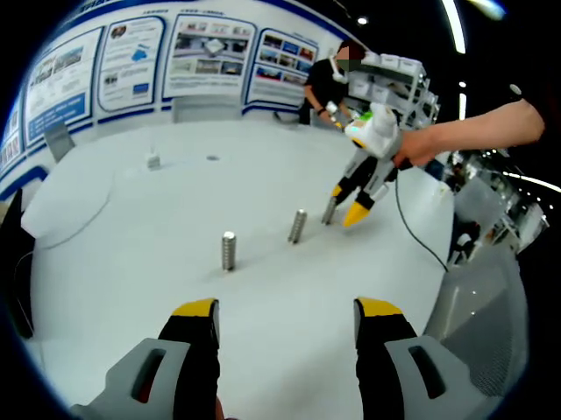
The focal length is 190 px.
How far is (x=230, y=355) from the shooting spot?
135 millimetres

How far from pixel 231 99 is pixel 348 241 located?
103.7cm

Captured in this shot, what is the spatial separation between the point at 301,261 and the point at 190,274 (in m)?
0.150

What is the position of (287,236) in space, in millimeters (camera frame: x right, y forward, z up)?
(5, 290, -35)

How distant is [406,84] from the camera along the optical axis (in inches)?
68.71

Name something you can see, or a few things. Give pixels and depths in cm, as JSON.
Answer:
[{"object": "person", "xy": [329, 83], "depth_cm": 116.2}]

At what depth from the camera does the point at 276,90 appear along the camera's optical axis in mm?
2056

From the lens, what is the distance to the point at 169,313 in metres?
0.151

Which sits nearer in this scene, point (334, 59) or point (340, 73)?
point (334, 59)

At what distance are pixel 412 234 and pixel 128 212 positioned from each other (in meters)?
0.592

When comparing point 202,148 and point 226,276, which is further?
point 202,148

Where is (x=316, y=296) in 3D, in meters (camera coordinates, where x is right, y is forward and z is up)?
(0.041, 0.212, -0.102)

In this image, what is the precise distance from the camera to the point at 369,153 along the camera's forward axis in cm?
28.0

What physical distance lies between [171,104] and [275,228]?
79.90 inches

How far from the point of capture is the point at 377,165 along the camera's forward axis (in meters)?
0.263

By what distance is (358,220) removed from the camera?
0.292 meters

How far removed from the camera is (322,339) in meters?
0.166

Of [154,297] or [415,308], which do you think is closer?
[154,297]
